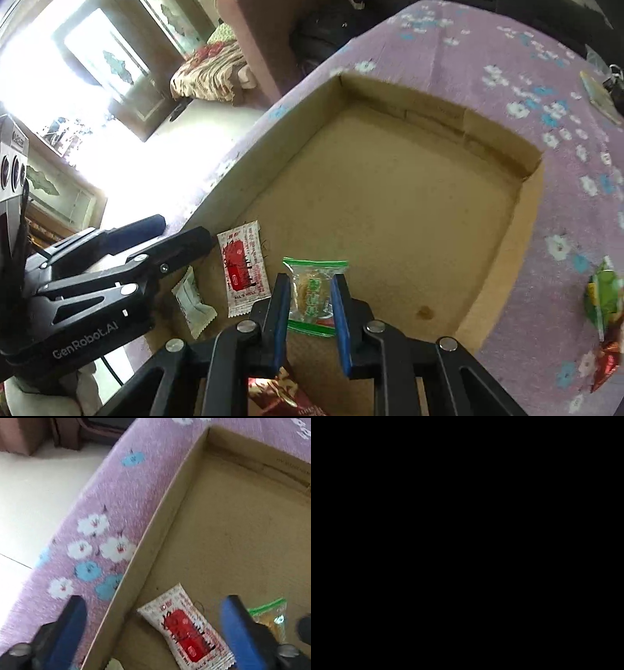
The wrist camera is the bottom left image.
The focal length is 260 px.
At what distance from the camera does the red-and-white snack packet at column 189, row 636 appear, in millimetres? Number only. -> 160
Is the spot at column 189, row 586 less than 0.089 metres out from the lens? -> nope
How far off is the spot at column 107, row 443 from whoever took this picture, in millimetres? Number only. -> 1215
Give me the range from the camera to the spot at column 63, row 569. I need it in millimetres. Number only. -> 187
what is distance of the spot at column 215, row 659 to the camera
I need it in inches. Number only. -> 6.3
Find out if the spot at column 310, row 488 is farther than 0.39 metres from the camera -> nope
